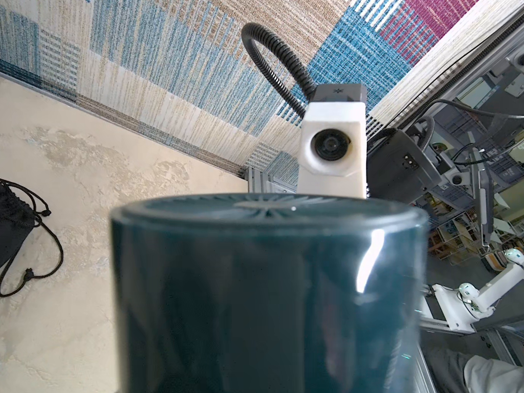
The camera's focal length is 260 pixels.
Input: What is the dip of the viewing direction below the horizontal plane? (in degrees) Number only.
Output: 39
